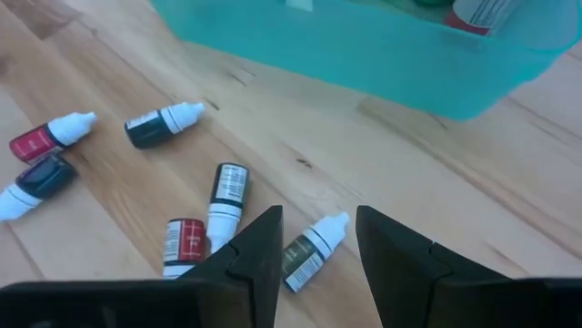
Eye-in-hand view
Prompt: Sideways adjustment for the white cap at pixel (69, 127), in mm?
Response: left 152

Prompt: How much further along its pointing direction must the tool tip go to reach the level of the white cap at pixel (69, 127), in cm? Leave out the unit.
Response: 8.6

